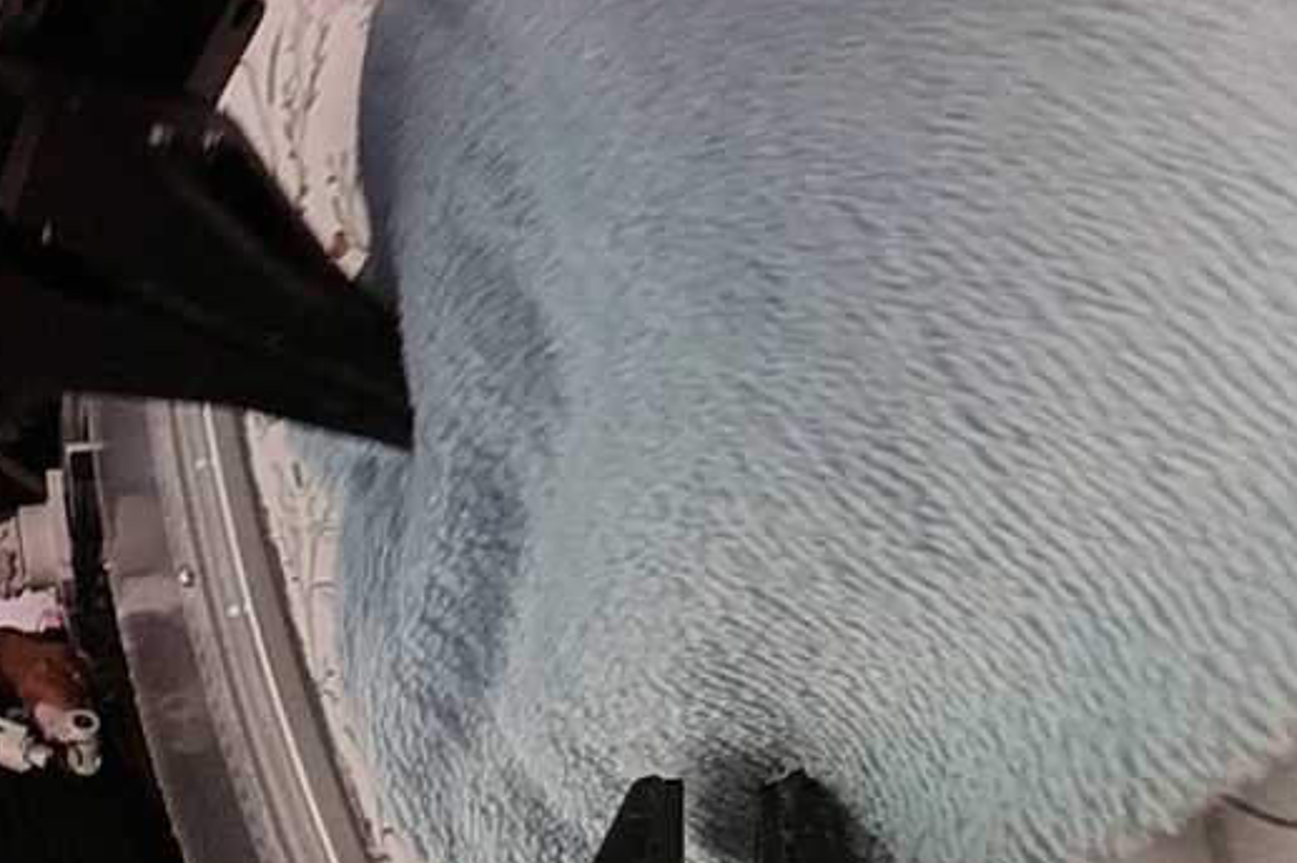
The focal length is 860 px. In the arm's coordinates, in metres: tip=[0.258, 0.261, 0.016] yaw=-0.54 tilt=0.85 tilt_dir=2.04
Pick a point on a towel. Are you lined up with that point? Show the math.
Towel: pixel (942, 201)
Where the gripper would land, going straight down: (735, 798)
Error right in the image ≈ 0.025 m
Error up in the image ≈ 0.067 m
Image right, in the arm's axes = (cos(yaw), sin(yaw)) = (cos(-0.54), sin(-0.54)) = (0.858, -0.514)
Image up, in the arm's axes = (-sin(yaw), cos(yaw)) = (0.514, 0.858)
Move = error right · image right + error up · image up = 0.025 · (0.858, -0.514) + 0.067 · (0.514, 0.858) = (0.056, 0.045) m
New position = tip + move = (0.258, 0.261) + (0.056, 0.045) = (0.314, 0.306) m
Length of the move = √(0.056² + 0.045²) = 0.072 m
Lined up (within 0.02 m)? 0.072 ≥ 0.02, so no
